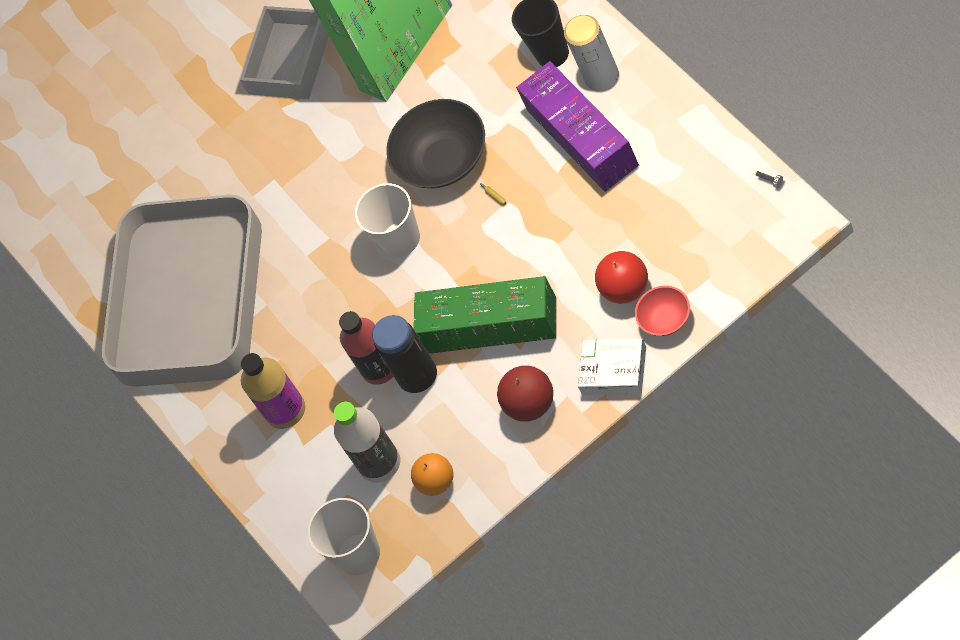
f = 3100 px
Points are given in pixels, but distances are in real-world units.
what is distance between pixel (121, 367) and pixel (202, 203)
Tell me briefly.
I'd say 28 cm.
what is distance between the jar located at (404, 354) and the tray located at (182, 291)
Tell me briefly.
I'd say 46 cm.
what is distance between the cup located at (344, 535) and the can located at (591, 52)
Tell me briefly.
I'd say 79 cm.
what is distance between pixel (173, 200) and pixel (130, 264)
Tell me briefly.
I'd say 12 cm.
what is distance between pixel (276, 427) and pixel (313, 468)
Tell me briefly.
I'd say 9 cm.
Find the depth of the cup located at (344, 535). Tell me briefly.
The cup located at (344, 535) sits about 435 cm away.
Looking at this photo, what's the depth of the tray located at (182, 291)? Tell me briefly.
464 cm.
